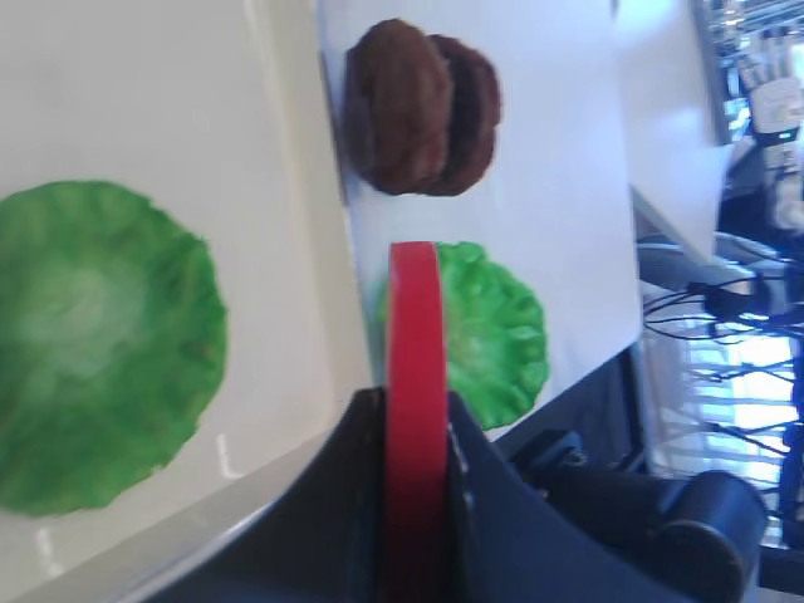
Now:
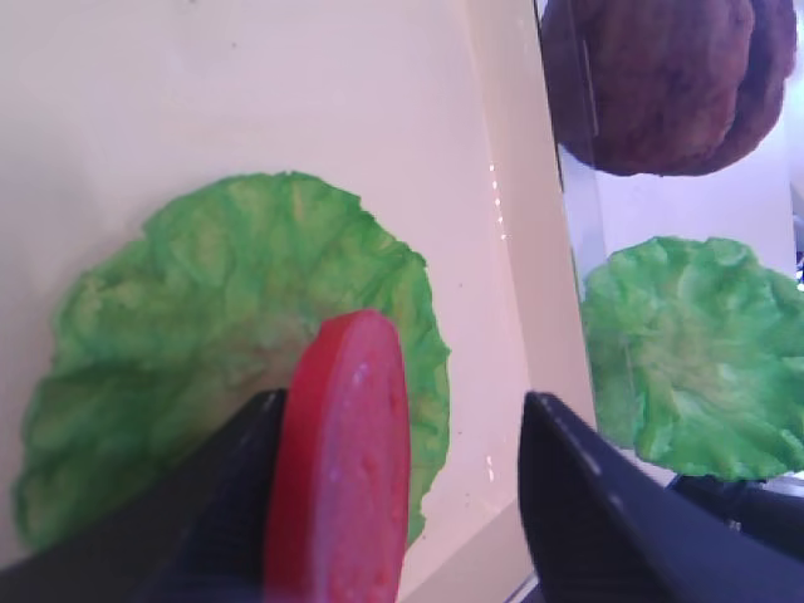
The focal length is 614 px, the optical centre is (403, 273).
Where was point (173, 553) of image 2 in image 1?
on the gripper
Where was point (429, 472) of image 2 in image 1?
[206, 396]
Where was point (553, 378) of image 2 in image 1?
[343, 344]
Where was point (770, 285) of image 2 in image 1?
[496, 276]
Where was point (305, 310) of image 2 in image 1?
[107, 270]
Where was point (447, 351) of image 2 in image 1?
[226, 309]
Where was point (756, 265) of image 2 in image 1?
[487, 261]
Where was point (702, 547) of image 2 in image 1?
on the gripper
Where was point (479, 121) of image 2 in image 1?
[283, 152]
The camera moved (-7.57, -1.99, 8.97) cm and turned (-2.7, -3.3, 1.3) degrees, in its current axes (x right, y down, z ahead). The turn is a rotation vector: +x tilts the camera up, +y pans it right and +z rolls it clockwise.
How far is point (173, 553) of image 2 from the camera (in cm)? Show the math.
Match in image 1: it moves with the camera, so can't triangulate
Depth: about 6.6 cm
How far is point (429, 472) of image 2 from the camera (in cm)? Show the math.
Match in image 1: (206, 396)
Lens distortion: small
Corrected for the turn = (206, 396) rotated by (2.7, 3.3, -1.3) degrees = (248, 368)
Disparity in x = 248 - 429 = -181 px
Pixels from centre = 248 - 403 = -155 px
Depth = (focal length * move right - pixels from centre * move ahead) / disparity = (614 * (-7.57) - (-155) * 8.97) / (-181) = (-4647.98 - (-1390.35)) / (-181) = -3257.63 / (-181) = 18.0 cm
